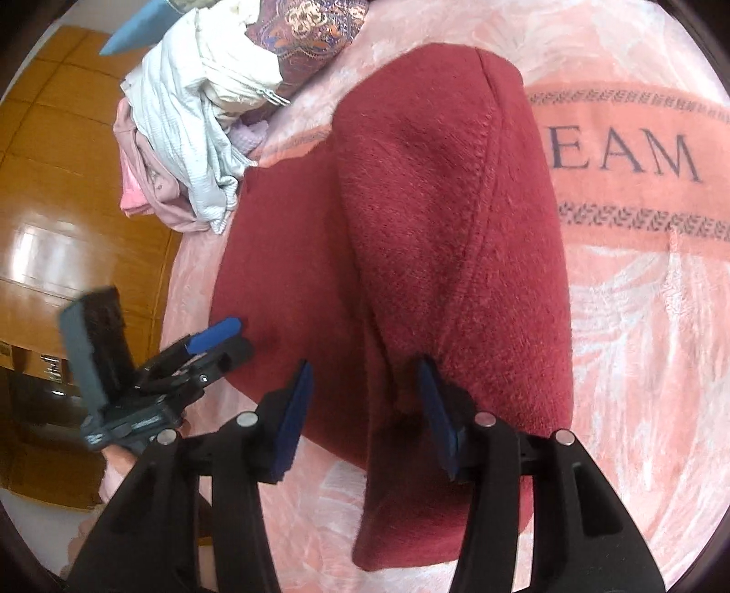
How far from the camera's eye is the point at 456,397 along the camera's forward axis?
89 millimetres

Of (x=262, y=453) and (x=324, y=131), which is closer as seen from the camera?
(x=262, y=453)

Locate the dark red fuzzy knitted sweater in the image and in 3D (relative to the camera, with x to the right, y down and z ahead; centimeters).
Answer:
(411, 256), at (2.1, -2.1, 13.3)

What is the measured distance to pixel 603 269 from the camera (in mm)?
110

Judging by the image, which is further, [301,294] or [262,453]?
[301,294]

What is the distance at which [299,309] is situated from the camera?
8.87 inches

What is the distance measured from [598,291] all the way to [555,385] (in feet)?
0.196

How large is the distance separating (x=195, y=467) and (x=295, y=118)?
47.4 centimetres

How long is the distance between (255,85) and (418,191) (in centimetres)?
34.7

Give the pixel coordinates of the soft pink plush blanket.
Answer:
(639,365)

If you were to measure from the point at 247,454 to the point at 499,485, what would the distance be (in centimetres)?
6.8

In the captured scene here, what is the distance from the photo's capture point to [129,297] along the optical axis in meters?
1.370

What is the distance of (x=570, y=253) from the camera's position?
0.125m

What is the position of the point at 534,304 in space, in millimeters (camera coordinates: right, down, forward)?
(73, 2, 107)

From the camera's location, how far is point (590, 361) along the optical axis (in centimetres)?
10.8

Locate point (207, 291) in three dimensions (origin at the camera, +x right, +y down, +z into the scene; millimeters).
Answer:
(-300, -16, 467)

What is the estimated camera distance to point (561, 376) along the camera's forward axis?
98mm

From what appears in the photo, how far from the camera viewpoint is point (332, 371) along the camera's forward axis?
0.194 metres

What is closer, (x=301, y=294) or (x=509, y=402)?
(x=509, y=402)
